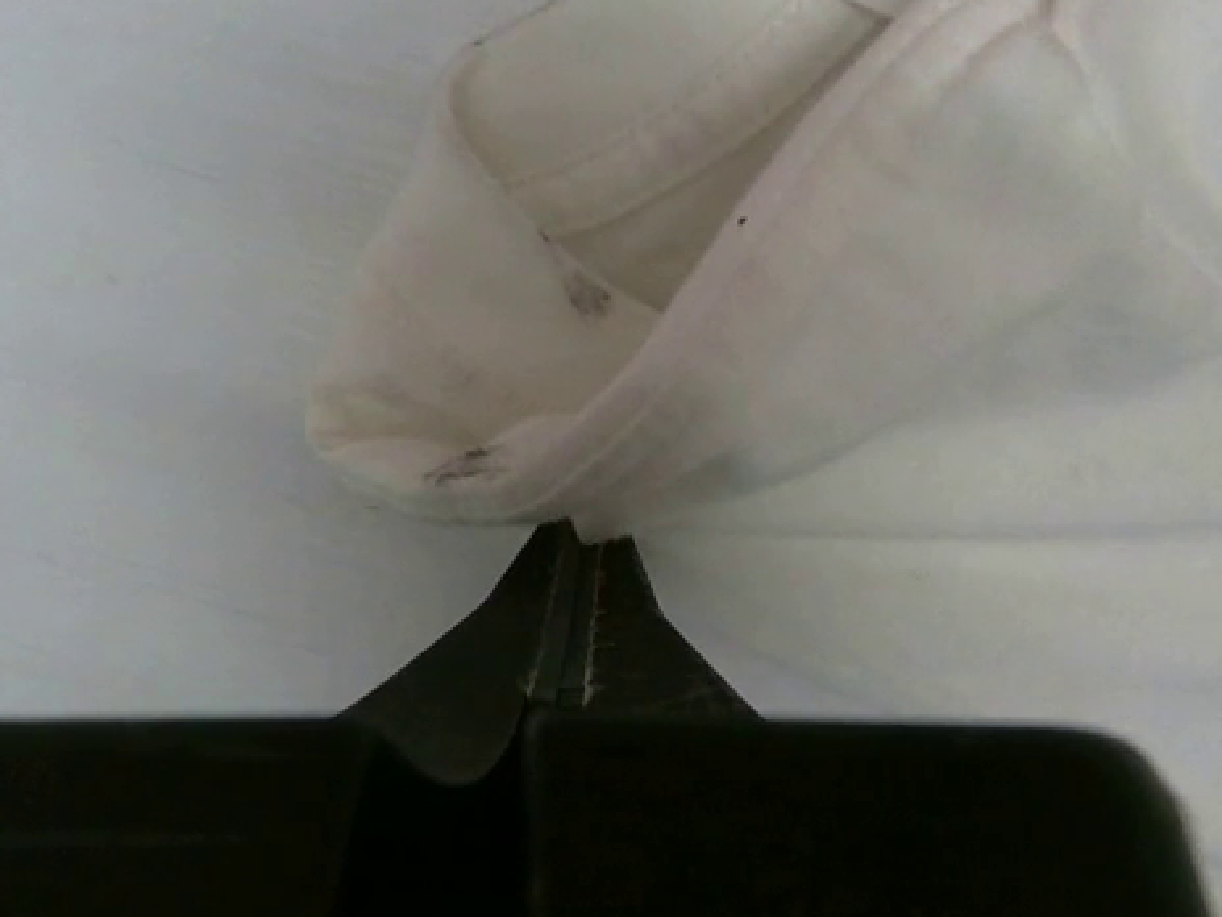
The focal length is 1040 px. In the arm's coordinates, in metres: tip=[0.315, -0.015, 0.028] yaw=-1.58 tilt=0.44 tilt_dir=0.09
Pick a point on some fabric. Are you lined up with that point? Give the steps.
Fabric: at (1031, 317)
Where the gripper would land: (593, 499)
Error right in the image ~ 0.058 m
Error up in the image ~ 0.036 m
Image right, in the arm's axes = (cos(yaw), sin(yaw)) = (cos(-1.58), sin(-1.58)) = (-0.009, -1.000)
Image up, in the arm's axes = (-sin(yaw), cos(yaw)) = (1.000, -0.009)
Move = error right * image right + error up * image up = 0.058 * (-0.009, -1.000) + 0.036 * (1.000, -0.009) = (0.035, -0.058) m
Target = tip + move = (0.315, -0.015) + (0.035, -0.058) = (0.350, -0.073) m
Distance to move = sqrt(0.035**2 + (-0.058)**2) = 0.068 m
Lined up (within 0.02 m)? 0.068 >= 0.02, so no
